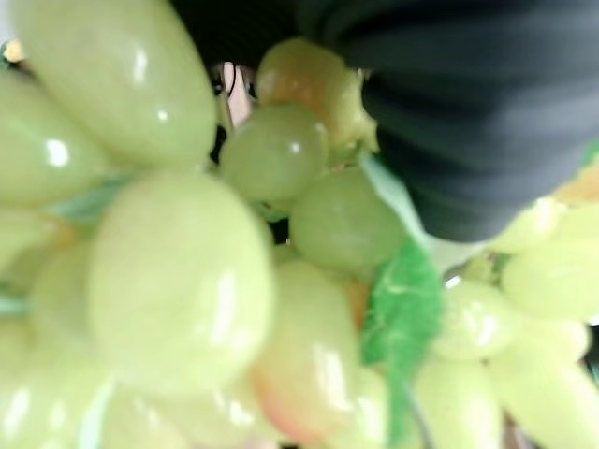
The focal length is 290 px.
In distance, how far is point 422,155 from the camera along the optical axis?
67 millimetres

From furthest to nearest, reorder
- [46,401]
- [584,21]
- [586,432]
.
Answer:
[586,432] > [46,401] > [584,21]

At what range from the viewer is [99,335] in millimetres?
61

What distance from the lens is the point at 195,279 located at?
0.061m

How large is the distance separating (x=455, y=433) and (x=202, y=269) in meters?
0.094

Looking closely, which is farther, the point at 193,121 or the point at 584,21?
the point at 193,121

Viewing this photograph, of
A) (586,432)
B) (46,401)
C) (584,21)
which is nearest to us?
(584,21)

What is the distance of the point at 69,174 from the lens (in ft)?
0.222

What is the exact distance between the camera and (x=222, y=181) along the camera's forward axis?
0.094 m

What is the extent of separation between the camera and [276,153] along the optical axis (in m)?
0.088

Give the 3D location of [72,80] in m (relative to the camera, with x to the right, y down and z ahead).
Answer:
(-0.051, -0.035, 0.064)

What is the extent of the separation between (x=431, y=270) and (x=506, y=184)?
2.6 cm

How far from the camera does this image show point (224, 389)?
0.075 meters

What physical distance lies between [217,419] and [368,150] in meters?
0.092

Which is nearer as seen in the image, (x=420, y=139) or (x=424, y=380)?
(x=420, y=139)

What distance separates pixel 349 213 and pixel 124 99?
6.0cm

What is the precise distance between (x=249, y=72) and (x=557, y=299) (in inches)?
5.02

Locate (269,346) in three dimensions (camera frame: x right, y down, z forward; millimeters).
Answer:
(-9, 27, 75)

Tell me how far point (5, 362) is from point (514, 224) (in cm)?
13.3

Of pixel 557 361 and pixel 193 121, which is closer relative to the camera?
pixel 193 121

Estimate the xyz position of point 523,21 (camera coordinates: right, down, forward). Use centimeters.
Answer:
(3.2, -3.2, 4.3)

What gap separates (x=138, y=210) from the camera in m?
0.064

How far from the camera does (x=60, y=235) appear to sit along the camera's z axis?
69 mm
